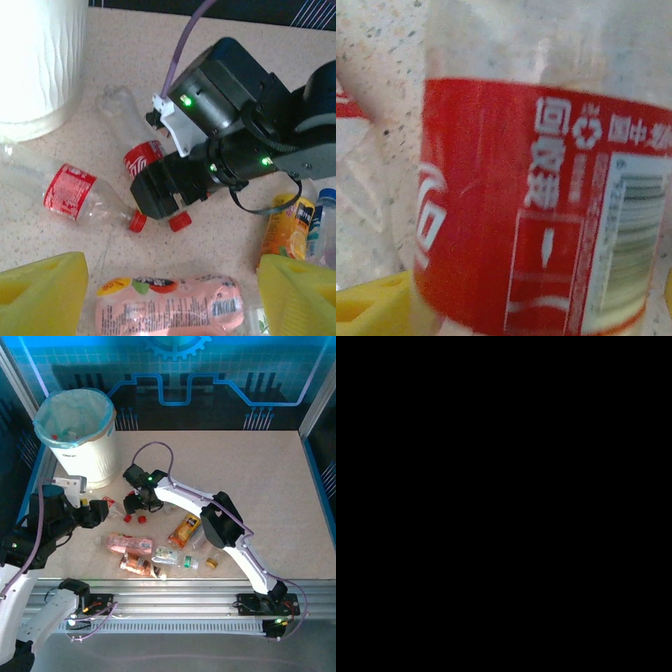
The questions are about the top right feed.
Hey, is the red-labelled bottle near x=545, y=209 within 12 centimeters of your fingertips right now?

Yes

